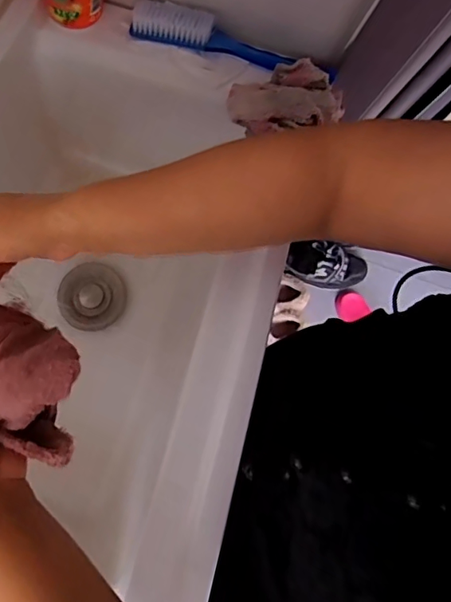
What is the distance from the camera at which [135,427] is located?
572 mm

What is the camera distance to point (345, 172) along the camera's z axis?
319 mm

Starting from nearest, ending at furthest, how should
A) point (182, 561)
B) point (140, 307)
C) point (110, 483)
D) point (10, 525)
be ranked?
point (10, 525) → point (182, 561) → point (110, 483) → point (140, 307)

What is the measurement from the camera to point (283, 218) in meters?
0.347

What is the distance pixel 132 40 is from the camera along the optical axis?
19.48 inches

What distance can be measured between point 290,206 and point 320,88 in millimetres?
231

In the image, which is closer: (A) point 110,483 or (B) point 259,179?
(B) point 259,179

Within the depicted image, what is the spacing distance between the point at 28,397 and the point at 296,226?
8.57 inches

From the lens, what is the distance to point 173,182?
34.1cm

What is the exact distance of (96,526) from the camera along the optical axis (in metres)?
0.540

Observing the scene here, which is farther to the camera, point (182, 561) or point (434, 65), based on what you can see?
point (434, 65)

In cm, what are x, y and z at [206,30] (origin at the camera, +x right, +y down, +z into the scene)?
(-1.6, -29.4, 48.5)

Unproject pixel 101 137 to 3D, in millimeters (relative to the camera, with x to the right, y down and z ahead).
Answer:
(-165, -221, 614)

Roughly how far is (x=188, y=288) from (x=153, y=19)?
33.0 cm

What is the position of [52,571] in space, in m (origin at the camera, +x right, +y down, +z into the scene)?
(-0.106, 0.157, 0.320)

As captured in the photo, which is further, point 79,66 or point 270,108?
point 79,66

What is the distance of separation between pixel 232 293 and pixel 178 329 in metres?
0.147

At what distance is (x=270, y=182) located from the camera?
33.3 centimetres

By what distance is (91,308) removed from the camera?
2.005 ft

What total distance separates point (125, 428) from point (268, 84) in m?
0.399

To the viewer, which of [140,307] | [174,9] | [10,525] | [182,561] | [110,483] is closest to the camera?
[10,525]

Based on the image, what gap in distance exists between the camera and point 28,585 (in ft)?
1.003

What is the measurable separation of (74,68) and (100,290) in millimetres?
279
